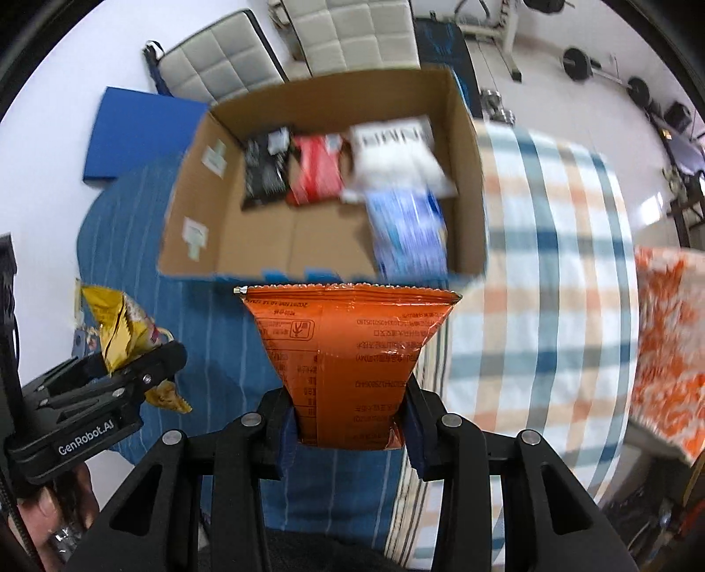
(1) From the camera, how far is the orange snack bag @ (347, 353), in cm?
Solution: 8.0 cm.
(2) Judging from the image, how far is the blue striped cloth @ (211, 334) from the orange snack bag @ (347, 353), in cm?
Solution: 32.7 cm.
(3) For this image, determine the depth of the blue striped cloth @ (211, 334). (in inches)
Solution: 13.5 in.
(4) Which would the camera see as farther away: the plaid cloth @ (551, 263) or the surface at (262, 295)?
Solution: The plaid cloth @ (551, 263).
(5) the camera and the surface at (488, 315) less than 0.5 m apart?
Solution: Yes.
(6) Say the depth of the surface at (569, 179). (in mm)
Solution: 259 mm.
